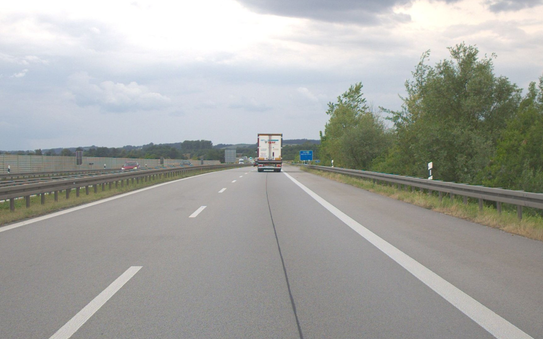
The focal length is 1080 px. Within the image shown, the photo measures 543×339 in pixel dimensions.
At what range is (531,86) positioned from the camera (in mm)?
47763

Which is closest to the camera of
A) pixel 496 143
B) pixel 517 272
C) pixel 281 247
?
pixel 517 272

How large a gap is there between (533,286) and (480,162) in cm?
3132

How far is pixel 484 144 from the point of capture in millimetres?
43689

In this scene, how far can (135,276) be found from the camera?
43.8ft

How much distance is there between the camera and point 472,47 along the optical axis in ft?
154

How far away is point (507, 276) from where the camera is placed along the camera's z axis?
539 inches

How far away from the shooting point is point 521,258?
15.9m

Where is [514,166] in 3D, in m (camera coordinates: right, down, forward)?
(9.66, -0.14, 43.08)

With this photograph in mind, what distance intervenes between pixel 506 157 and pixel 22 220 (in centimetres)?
1944

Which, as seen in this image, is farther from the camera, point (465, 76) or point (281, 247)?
point (465, 76)

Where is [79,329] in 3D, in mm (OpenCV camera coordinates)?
(-1661, 1372, 9338)

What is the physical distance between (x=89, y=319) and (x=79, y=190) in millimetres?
26559

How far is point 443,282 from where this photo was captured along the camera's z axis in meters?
12.8

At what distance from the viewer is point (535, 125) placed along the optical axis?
39.5 meters

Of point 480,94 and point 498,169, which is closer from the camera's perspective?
point 498,169

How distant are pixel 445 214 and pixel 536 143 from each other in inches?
435

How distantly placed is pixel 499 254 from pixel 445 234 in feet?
14.1

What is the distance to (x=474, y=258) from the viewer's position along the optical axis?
16.0 meters

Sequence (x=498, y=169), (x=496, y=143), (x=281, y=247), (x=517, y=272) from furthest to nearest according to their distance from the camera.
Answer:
(x=496, y=143) > (x=498, y=169) > (x=281, y=247) > (x=517, y=272)

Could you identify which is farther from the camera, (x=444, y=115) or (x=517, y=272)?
(x=444, y=115)

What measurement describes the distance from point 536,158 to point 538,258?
21423 millimetres

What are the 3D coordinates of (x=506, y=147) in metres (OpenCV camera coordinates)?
(8.18, -0.77, 37.71)
